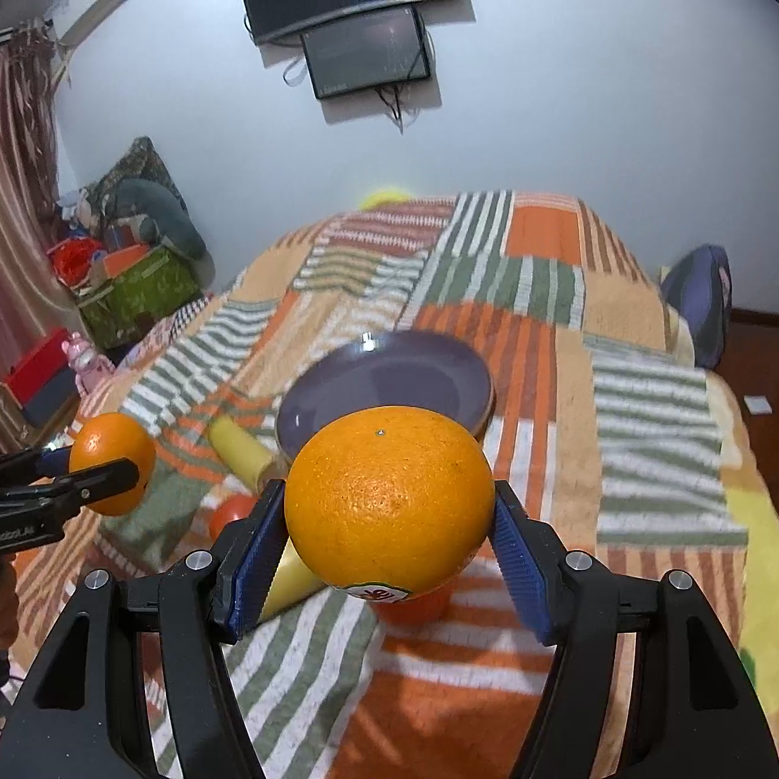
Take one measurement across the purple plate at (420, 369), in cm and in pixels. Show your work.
Physical size ≈ 19.4 cm
Opposite edges: (281, 403), (489, 375)
Apparent size = √((489 - 281)² + (403 - 375)²) = 210 px
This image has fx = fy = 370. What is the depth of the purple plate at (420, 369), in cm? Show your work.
Depth = focal length × physical size / apparent size = 370 × 19.4 / 210 = 34.2 cm
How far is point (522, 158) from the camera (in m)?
1.016
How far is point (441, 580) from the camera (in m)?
0.092
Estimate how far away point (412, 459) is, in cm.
9.6
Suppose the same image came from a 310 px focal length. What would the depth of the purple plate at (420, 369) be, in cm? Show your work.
Depth = focal length × physical size / apparent size = 310 × 19.4 / 210 = 28.6 cm
